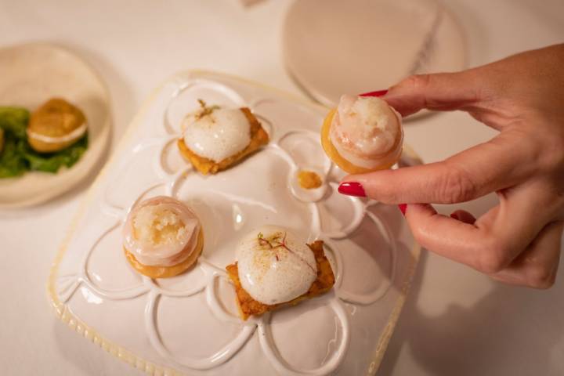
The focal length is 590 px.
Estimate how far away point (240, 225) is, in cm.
31.1
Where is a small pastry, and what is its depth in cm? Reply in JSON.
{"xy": [277, 270], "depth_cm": 28.5}
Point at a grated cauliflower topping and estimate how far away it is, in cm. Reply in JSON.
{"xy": [158, 225], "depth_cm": 28.6}
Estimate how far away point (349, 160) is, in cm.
28.3
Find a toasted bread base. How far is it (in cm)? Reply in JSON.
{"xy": [312, 291], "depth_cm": 29.4}
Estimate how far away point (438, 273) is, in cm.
37.8
